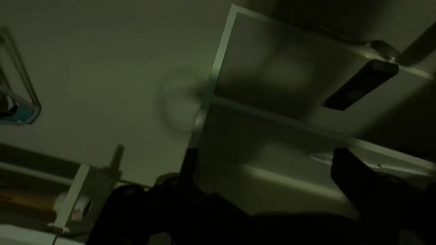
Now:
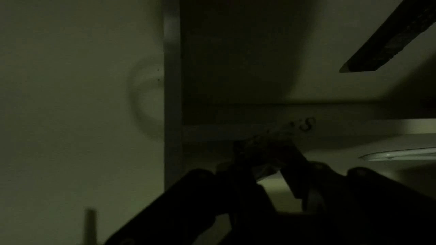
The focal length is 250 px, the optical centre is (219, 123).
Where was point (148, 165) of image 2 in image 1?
[170, 129]
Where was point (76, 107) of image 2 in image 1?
[135, 74]
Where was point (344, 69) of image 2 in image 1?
[323, 104]
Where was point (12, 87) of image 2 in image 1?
[100, 47]
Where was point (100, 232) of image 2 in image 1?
[125, 163]
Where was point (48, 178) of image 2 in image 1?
[101, 116]
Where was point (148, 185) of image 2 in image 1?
[166, 142]
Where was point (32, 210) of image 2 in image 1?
[85, 133]
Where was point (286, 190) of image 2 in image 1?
[261, 178]
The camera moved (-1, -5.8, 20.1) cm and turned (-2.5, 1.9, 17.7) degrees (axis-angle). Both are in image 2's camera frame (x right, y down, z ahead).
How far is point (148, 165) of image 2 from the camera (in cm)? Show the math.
In image 1: (170, 129)
Lens distortion: small
Without the rotation = (170, 129) rotated by (2.5, -1.9, -17.7) degrees = (164, 134)
Shift in y = 134 − 165 = -31 px
Pixels from centre = 134 − 123 = 11 px
Depth = (focal length × move down − pixels from centre × move ahead) / shift = (250 × (-5.8) − 11 × 20.1) / (-31) = (-1450 − 221.1) / (-31) = -1671.1 / (-31) = 53.9 cm
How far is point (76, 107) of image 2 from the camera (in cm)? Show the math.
In image 1: (135, 74)
Lens distortion: small
Without the rotation = (135, 74) rotated by (2.5, -1.9, -17.7) degrees = (112, 92)
Shift in x = 112 − 76 = 36 px
Pixels from centre = 112 − 219 = -107 px
Depth = (focal length × move right − pixels from centre × move ahead) / shift = (250 × (-1) − (-107) × 20.1) / 36 = (-250 − (-2150.7)) / 36 = 1900.7 / 36 = 52.8 cm
